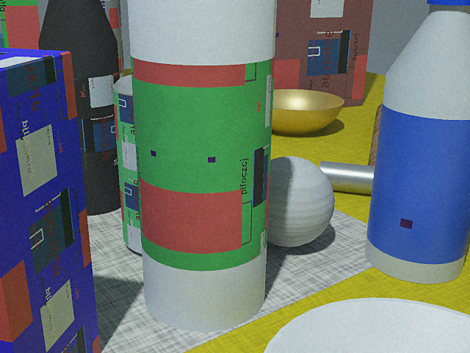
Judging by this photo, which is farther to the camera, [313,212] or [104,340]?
[313,212]

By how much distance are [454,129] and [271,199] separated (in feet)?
0.41

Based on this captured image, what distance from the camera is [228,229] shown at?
27.5 cm

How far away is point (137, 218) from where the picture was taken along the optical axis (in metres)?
0.36

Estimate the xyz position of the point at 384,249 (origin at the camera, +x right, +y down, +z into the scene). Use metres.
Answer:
(0.101, 0.049, 0.351)

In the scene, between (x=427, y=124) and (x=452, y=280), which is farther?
(x=452, y=280)

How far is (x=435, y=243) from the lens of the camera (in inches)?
13.13

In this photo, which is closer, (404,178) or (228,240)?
(228,240)

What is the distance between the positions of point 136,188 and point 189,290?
0.09 metres

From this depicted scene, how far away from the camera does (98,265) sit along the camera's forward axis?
0.36 metres

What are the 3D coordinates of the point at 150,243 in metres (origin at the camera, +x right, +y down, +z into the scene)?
(-0.047, 0.037, 0.289)

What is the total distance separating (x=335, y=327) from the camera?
27.3 cm

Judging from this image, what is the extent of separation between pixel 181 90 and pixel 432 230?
7.42 inches

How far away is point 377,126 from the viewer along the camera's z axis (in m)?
0.62

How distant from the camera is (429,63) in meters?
0.30

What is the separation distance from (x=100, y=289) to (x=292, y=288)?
0.12m

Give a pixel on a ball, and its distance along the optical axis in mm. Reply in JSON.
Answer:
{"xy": [297, 201], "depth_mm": 351}

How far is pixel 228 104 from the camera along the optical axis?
0.819 feet
